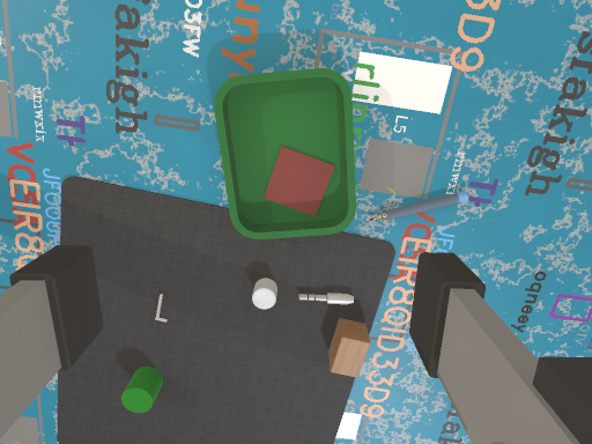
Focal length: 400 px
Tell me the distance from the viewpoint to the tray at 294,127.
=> 14.3 in
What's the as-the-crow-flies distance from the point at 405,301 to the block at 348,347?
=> 3.2 in
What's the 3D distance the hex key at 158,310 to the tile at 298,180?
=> 8.2 in
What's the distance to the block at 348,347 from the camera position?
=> 15.9 in
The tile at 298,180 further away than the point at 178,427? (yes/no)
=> no
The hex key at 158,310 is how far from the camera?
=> 16.9 in
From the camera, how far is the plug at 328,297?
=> 16.3 in
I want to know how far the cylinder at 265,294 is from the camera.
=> 15.7 in
